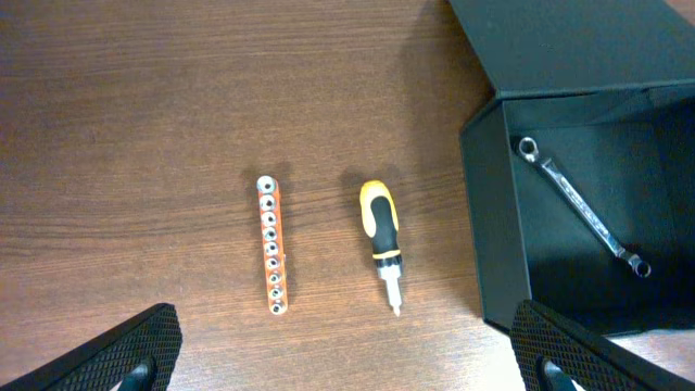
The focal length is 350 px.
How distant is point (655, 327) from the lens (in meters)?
0.25

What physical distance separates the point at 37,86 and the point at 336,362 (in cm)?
38.2

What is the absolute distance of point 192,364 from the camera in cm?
30.6

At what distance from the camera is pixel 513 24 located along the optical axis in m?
0.31

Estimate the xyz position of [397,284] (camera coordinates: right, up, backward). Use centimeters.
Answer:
(4.5, -7.9, -32.0)

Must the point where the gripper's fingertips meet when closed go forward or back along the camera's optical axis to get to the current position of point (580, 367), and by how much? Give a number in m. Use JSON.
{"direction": "back", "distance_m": 0.026}

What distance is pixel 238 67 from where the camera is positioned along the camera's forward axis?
1.129 ft

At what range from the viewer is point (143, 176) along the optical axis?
0.33 m

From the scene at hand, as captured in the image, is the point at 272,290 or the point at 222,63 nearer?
the point at 272,290

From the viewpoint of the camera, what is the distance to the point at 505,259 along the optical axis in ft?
0.91

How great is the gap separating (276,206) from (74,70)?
242 millimetres

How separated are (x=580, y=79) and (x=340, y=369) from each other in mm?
309

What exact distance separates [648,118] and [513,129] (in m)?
0.14

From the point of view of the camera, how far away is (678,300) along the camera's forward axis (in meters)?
0.33

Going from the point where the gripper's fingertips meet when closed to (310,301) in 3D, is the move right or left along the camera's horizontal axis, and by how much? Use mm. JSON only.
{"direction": "left", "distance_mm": 34}

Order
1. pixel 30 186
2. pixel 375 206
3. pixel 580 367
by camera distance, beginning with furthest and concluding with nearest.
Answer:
pixel 30 186
pixel 375 206
pixel 580 367

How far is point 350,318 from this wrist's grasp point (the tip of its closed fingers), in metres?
0.23

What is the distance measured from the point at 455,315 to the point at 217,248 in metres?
0.23

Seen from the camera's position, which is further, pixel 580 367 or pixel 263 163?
pixel 263 163

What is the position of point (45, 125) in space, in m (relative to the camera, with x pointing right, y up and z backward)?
(-0.286, 0.067, -0.329)

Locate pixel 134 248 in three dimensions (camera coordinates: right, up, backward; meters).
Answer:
(-0.194, -0.047, -0.317)

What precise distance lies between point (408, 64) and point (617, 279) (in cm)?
28.5

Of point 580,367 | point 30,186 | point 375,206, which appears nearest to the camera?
point 580,367

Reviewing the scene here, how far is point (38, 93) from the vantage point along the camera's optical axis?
0.33 meters

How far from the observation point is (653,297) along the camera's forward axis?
1.069ft

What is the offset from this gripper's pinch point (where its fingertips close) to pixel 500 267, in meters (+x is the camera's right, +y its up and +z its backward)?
(0.125, -0.024, -0.191)
